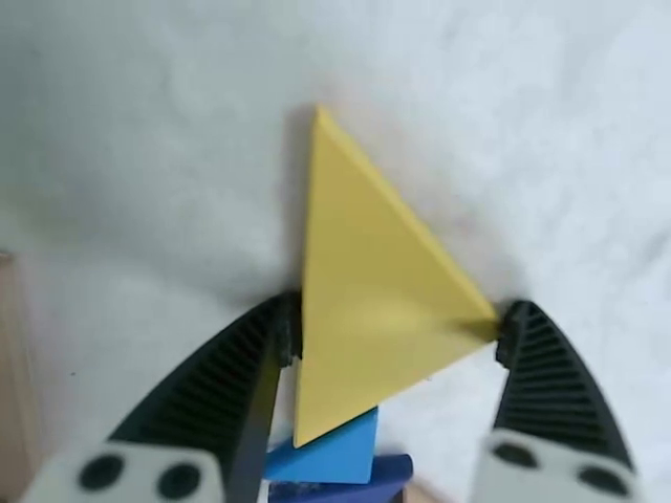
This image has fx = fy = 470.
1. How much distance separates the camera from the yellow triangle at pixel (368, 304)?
11.8 centimeters
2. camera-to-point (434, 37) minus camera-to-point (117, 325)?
-3.3 centimeters
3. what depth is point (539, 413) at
8.9 centimeters
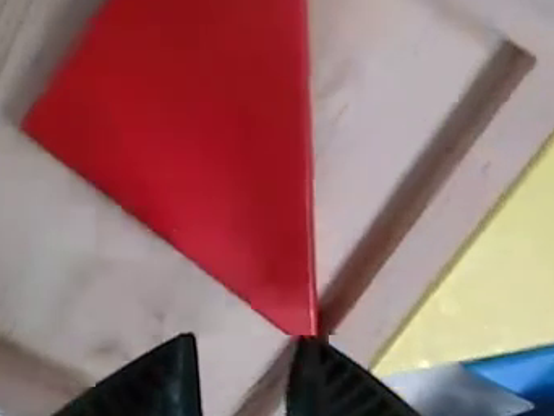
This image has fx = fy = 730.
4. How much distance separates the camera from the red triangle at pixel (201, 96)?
12.8 centimeters
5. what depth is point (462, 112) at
13.4 centimeters
